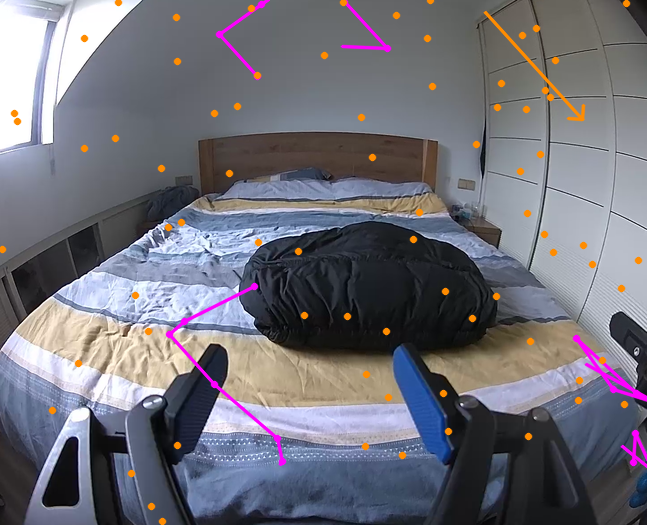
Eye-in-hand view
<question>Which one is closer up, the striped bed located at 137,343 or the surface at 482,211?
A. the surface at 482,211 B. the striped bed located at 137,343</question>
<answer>B. the striped bed located at 137,343</answer>
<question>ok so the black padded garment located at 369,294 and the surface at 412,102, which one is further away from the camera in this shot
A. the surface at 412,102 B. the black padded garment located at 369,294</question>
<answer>A. the surface at 412,102</answer>
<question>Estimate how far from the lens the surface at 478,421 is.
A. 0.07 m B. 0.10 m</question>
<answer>A. 0.07 m</answer>
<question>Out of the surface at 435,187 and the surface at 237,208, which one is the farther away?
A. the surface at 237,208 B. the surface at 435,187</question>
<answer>B. the surface at 435,187</answer>
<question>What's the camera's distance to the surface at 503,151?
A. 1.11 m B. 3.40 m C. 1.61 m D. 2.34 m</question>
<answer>C. 1.61 m</answer>
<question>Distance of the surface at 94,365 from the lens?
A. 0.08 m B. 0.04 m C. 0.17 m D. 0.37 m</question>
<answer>D. 0.37 m</answer>
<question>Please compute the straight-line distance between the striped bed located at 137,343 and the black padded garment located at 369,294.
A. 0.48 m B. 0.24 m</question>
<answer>A. 0.48 m</answer>
